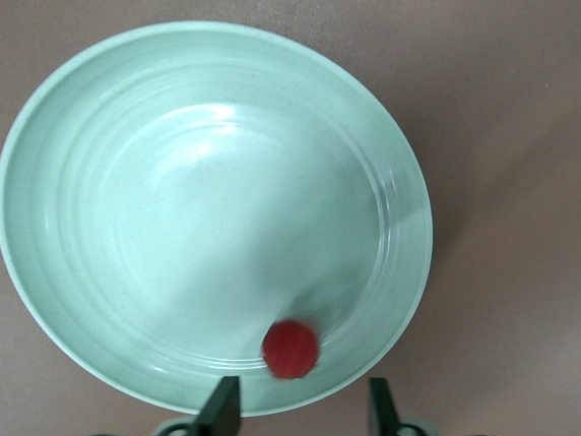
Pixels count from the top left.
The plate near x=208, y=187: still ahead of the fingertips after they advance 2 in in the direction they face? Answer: No
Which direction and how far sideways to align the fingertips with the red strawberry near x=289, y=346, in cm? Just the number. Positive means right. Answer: -1.0
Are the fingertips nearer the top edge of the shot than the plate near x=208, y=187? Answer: No
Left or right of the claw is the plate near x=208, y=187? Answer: left
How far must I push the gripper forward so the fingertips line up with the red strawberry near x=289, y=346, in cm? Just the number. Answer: 4.7
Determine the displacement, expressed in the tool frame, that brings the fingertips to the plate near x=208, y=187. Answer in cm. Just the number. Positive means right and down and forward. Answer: [-4.8, -8.9, 3.7]
